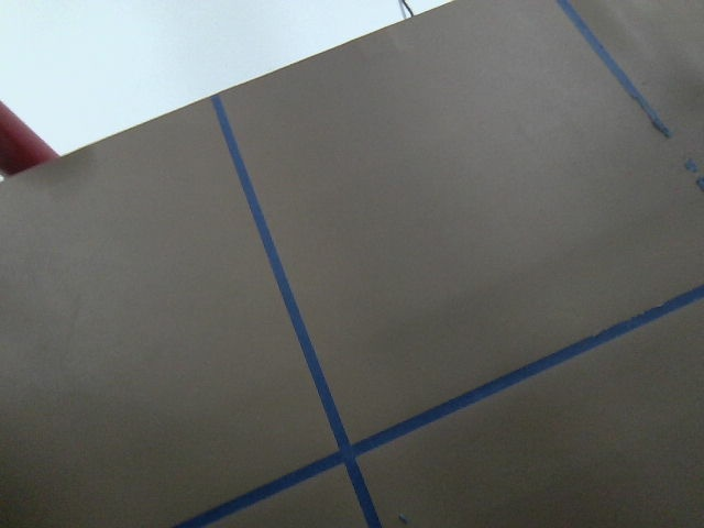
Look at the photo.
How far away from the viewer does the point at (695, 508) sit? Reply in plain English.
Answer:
The point at (695, 508) sits 38.8 cm from the camera.
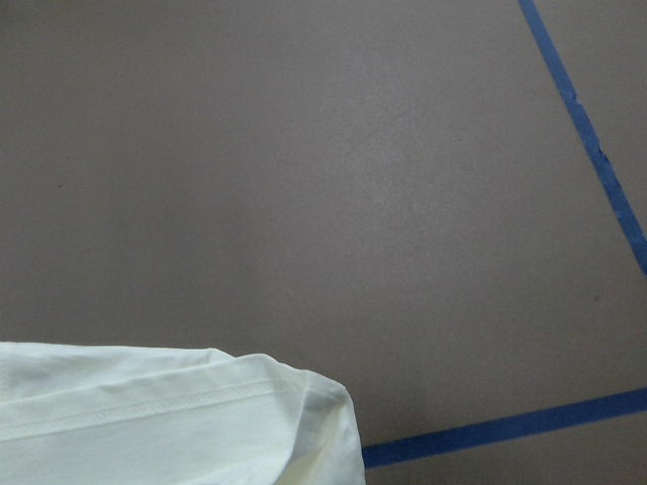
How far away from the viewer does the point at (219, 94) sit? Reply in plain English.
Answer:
The point at (219, 94) sits 31.3 cm from the camera.
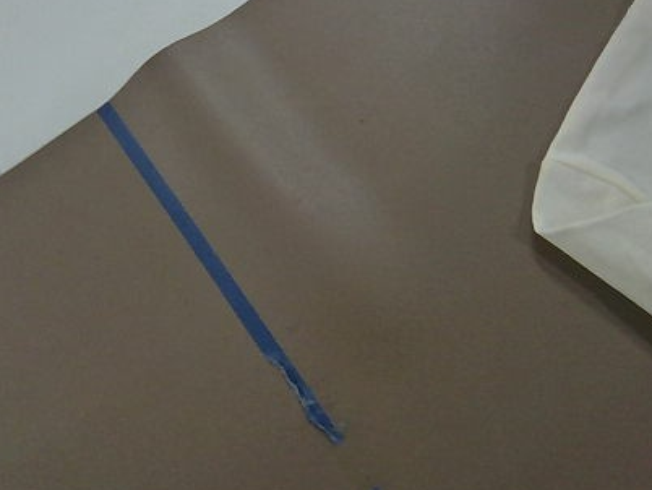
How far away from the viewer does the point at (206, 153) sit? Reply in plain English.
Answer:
The point at (206, 153) sits 45.4 cm from the camera.
